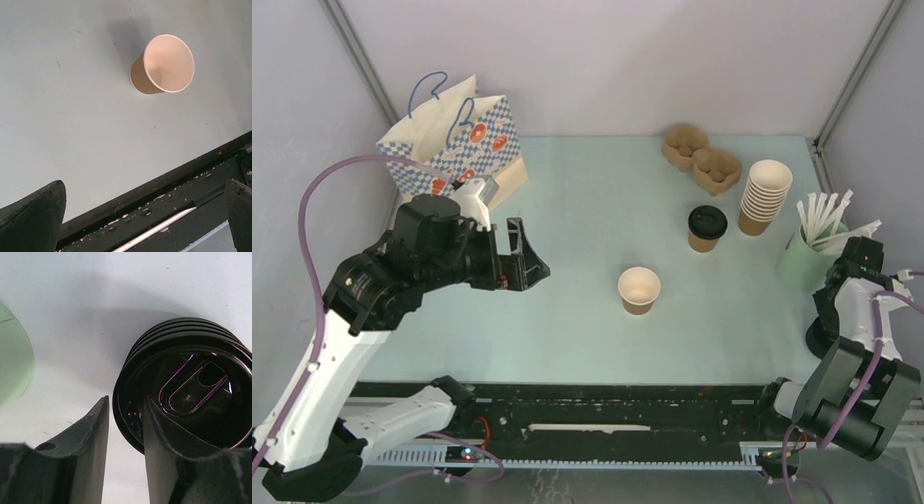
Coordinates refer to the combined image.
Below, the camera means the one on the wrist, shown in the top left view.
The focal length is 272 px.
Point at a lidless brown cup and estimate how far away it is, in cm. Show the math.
Location: (166, 62)
Opposite edges: (131, 65), (194, 62)
Size in the image = sqrt((194 - 131)^2 + (65 - 62)^2) = 63 px
Physical size: about 10.1 cm
Depth = focal length * physical size / size in the image = 272 * 10.1 / 63 = 43.6 cm
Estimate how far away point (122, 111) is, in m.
0.475
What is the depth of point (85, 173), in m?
0.448
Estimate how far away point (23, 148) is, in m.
0.406
